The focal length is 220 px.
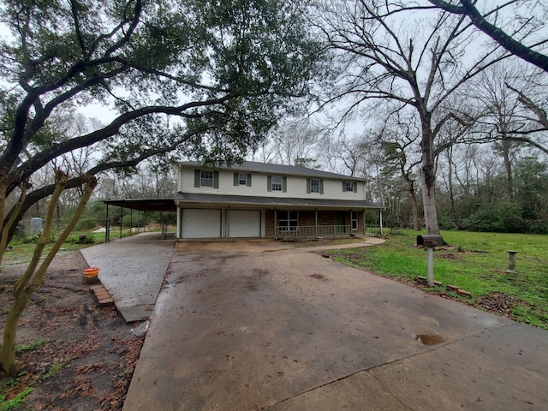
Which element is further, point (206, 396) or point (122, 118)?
point (122, 118)

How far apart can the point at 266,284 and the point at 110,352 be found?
3.03 meters

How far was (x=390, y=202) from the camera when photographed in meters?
31.9

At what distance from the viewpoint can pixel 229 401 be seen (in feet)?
5.94

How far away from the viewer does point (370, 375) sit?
6.96 ft

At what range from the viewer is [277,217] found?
50.0 feet

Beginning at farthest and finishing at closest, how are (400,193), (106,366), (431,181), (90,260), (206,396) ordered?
1. (400,193)
2. (431,181)
3. (90,260)
4. (106,366)
5. (206,396)

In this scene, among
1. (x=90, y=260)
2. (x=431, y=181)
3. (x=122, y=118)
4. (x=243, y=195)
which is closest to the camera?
(x=122, y=118)

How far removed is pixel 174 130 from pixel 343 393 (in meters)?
9.20

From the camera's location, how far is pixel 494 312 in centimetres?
364

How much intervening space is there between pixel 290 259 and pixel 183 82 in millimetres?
6774

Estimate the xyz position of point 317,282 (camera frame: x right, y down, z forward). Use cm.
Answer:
(104, 184, 523)

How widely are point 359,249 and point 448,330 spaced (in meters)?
7.68

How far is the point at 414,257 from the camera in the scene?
27.8ft

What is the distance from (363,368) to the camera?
222 cm

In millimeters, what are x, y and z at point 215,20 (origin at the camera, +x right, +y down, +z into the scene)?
(-1484, -4670, 5527)

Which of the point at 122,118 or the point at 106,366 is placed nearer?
the point at 106,366

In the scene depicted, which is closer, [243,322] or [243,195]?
[243,322]

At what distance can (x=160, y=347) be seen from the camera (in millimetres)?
2590

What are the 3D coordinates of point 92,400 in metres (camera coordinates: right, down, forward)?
(-1.54, 1.65, 1.85)

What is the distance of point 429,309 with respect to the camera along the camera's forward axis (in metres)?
3.74

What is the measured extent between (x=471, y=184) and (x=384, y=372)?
3381 cm

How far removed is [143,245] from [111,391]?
1087cm
